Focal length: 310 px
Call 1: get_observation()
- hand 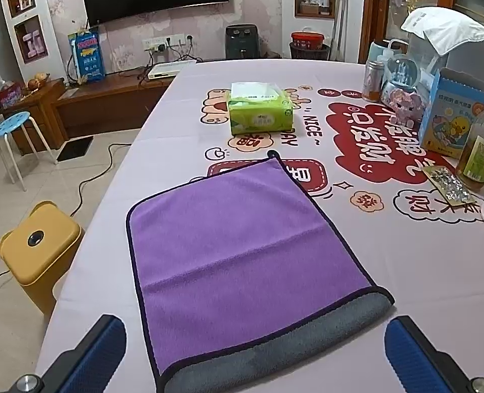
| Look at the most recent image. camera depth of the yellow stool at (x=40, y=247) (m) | 0.858 |
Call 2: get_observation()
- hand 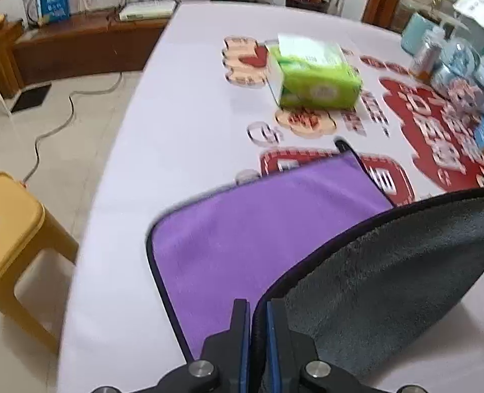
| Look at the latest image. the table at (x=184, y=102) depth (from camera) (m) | 0.454 |
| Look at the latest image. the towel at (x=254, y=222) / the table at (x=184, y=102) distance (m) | 0.239 |
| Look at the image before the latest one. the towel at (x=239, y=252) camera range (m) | 0.424 |
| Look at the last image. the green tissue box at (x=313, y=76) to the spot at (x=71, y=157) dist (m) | 1.348 |
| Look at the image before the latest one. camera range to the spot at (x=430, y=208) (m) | 0.474 |
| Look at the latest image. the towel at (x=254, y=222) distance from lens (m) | 0.324 |
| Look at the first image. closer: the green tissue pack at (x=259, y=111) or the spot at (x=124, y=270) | spot at (x=124, y=270) |
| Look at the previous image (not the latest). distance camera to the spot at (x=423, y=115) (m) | 0.658 |
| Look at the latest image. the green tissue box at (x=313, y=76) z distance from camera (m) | 0.424 |
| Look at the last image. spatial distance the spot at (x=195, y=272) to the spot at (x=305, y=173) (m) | 0.181 |
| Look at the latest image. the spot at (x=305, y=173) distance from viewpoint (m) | 0.373 |
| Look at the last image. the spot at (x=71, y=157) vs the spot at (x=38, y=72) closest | spot at (x=71, y=157) |
